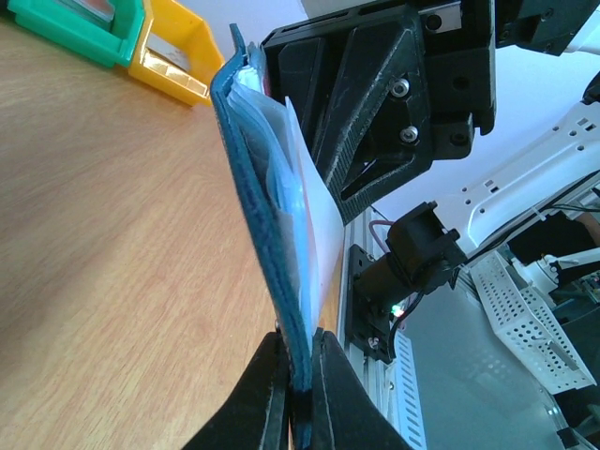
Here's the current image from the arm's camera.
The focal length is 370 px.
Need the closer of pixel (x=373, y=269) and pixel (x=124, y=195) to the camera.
pixel (x=124, y=195)
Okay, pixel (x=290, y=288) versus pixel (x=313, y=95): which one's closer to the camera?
pixel (x=290, y=288)
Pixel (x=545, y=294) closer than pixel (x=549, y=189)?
no
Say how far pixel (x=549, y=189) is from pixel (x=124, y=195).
0.429 meters
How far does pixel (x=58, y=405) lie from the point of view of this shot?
0.204 meters
